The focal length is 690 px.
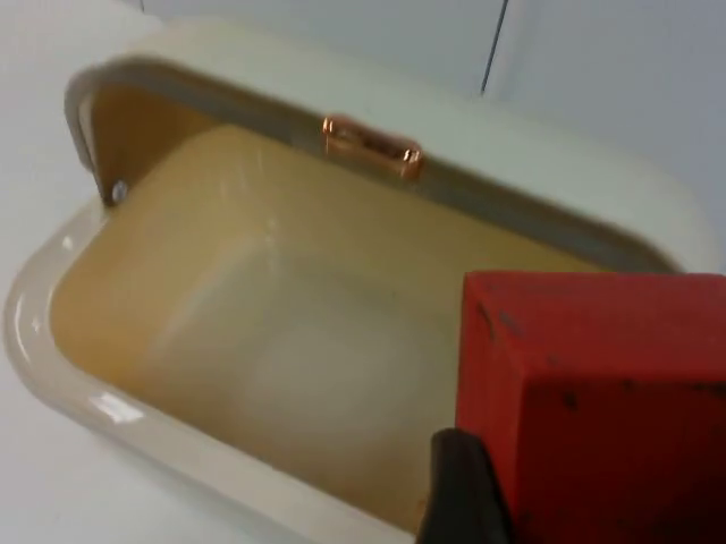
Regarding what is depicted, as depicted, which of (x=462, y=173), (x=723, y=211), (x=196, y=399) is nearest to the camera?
(x=462, y=173)

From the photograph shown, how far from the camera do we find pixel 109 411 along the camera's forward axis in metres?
0.33

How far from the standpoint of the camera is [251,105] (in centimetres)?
30.4

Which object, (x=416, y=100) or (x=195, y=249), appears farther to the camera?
(x=195, y=249)

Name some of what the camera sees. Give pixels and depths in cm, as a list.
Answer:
- red block [601,397]: 8.6 cm
- open box [45,341]: 35.3 cm
- lid [228,85]: 30.3 cm

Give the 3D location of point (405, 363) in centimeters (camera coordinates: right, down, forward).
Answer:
(3.3, 5.3, 51.4)

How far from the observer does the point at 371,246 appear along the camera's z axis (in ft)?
1.75

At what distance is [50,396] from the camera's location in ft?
1.10

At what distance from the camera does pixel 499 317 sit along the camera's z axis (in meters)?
0.11

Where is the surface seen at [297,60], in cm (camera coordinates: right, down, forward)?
(-2.9, -10.7, 32.0)

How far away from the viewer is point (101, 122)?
14.31 inches

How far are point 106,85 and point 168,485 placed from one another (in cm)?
24.9

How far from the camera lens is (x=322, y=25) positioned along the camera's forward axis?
0.63m

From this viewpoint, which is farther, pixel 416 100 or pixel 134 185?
pixel 134 185

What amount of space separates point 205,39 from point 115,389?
0.17m

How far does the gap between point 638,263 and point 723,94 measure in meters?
0.28

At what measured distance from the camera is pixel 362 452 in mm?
468
